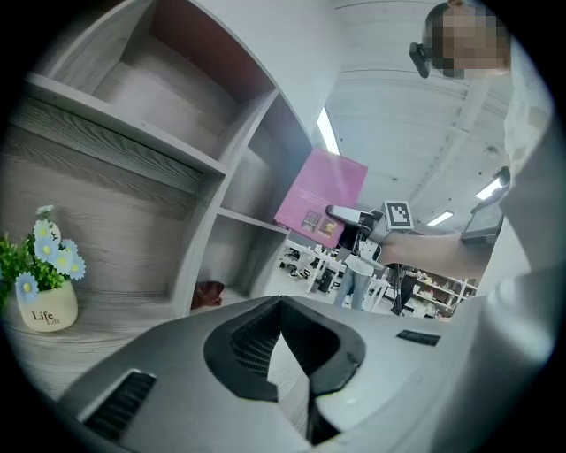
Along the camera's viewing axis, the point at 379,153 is 202.2 cm out.
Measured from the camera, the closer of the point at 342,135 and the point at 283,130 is the point at 283,130.
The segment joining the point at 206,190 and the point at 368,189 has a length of 432.8 cm.
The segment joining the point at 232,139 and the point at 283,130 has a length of 18.4 cm.
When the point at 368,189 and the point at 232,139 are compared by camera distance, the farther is the point at 368,189.
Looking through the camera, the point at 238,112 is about 26.6 cm away.
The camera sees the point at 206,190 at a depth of 23.6 cm.
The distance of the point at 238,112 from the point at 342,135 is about 258.2 cm.
